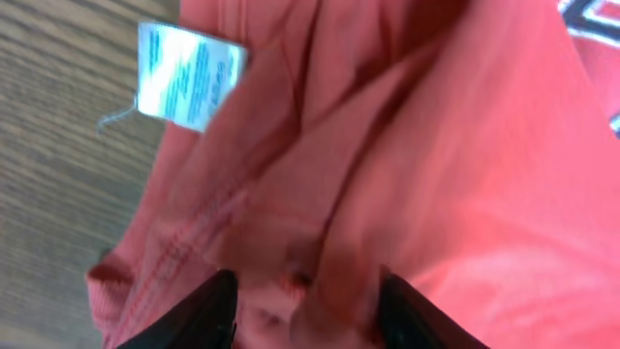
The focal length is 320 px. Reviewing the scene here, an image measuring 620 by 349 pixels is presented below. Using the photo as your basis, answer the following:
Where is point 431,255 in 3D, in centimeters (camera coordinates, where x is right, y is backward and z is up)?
(4.2, -10.9, -2.8)

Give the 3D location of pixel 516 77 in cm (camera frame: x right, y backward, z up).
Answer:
(6.8, -10.3, 3.2)

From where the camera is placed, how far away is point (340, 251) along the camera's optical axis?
0.107 metres

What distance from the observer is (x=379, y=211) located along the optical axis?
4.16 inches

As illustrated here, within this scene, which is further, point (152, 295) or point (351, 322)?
point (152, 295)

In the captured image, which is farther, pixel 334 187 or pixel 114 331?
pixel 114 331

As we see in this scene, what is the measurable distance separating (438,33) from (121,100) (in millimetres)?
116

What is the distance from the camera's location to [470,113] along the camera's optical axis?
0.103m

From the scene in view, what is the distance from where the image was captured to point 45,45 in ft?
0.370

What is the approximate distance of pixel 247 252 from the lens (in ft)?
0.367

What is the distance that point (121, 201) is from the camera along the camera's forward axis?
129 millimetres

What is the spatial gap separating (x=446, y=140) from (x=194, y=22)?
0.096 m

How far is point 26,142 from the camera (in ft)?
0.403

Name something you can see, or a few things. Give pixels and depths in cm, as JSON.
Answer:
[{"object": "small white tag", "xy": [189, 76], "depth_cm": 11.1}]

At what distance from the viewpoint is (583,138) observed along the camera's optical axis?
0.364 ft

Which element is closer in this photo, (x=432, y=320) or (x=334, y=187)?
(x=432, y=320)

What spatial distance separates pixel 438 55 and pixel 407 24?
15mm

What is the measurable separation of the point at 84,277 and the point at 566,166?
0.202m
